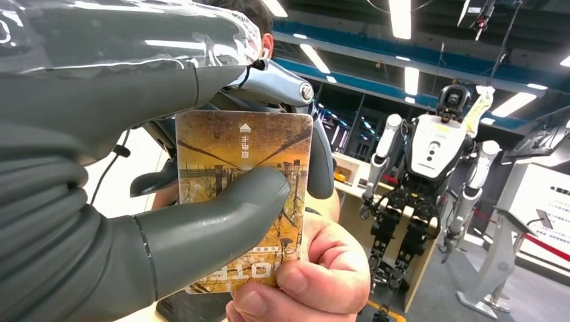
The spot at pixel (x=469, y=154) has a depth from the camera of 1.9 metres.
